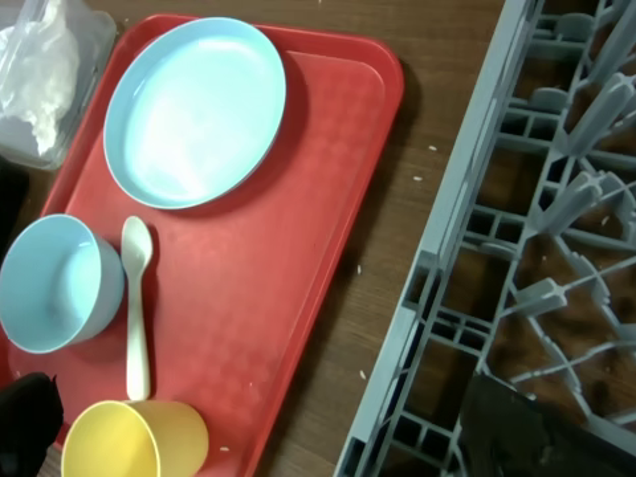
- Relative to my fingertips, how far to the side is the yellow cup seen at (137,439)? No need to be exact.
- Around 4in left.
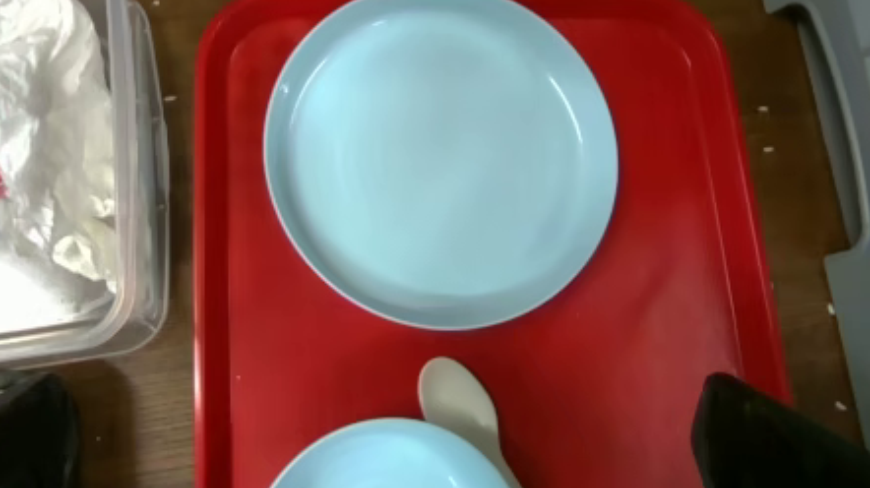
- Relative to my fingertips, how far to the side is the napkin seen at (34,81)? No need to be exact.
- Around 6in left.
